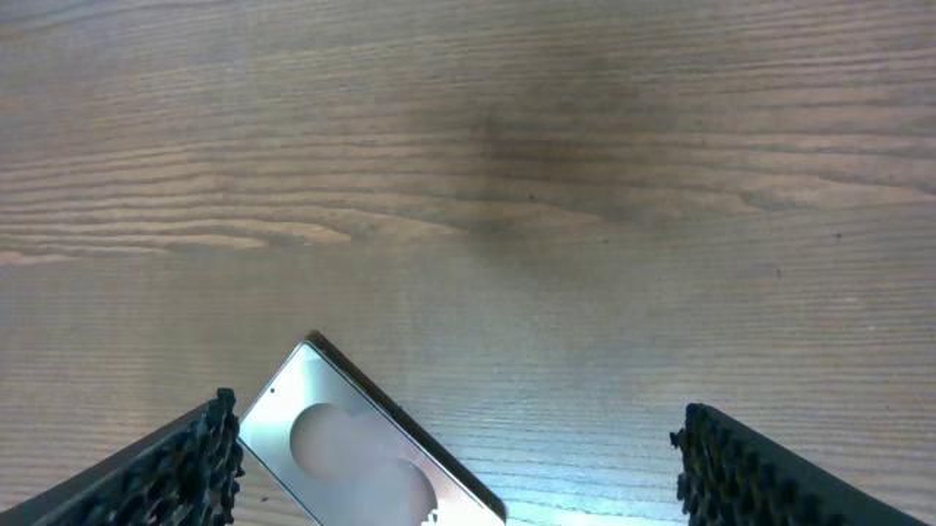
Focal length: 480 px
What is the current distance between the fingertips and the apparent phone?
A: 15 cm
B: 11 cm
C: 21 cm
C

